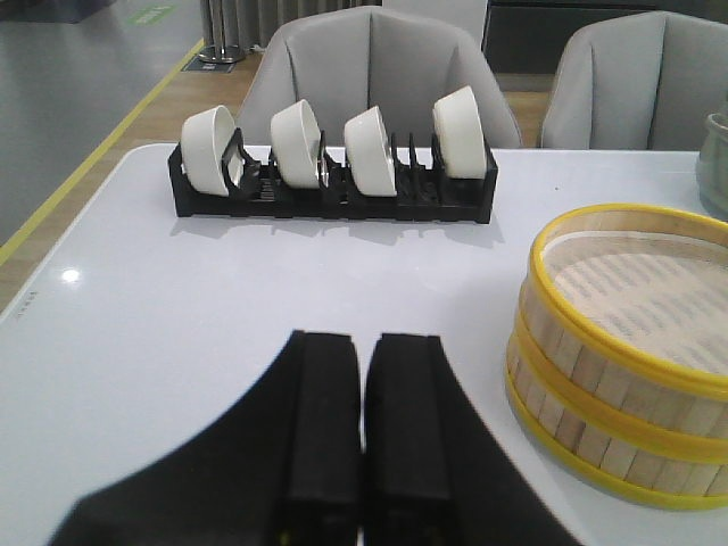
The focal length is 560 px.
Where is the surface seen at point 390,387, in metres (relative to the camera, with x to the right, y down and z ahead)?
(0.004, 0.024, 0.095)

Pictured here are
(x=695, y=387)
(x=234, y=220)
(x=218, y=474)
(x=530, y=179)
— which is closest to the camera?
(x=218, y=474)

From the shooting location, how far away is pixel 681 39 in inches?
40.19

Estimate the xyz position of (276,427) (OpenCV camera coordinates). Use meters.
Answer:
(-0.013, 0.026, 0.082)

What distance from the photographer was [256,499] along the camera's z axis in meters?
0.066

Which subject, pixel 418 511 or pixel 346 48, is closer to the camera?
pixel 418 511

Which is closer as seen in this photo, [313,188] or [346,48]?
[313,188]

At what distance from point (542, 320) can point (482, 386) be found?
0.353 ft

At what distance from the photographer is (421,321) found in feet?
1.847

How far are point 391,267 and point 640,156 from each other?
0.514 metres

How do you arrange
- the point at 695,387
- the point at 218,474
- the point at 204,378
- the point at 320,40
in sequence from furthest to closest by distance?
the point at 320,40
the point at 204,378
the point at 695,387
the point at 218,474

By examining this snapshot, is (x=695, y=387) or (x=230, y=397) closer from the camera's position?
(x=695, y=387)

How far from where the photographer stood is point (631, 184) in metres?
0.818

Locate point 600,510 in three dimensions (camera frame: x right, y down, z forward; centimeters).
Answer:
(16.8, 18.7, 40.2)

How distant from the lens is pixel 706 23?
3.308 feet

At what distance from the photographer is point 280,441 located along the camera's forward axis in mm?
79

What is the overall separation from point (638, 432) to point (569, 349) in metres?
0.068

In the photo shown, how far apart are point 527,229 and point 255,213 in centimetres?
34.8

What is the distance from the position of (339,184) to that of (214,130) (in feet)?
0.562

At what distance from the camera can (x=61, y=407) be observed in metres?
0.465

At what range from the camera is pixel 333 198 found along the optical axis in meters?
0.711

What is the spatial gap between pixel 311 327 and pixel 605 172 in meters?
0.548

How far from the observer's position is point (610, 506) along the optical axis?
0.404 meters
